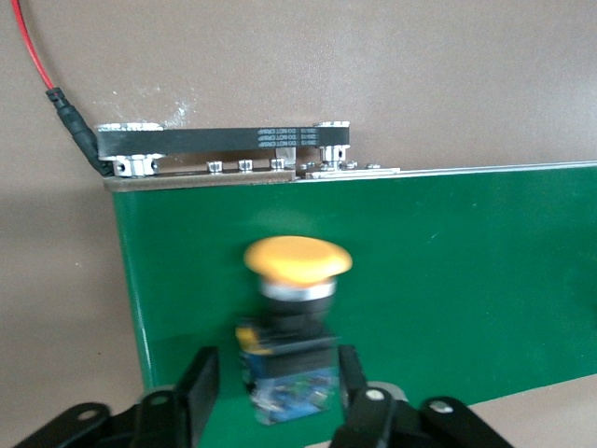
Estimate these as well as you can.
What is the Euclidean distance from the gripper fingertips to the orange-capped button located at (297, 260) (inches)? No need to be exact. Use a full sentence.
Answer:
From the end effector fingertips to the orange-capped button located at (297, 260) it is 2 in.
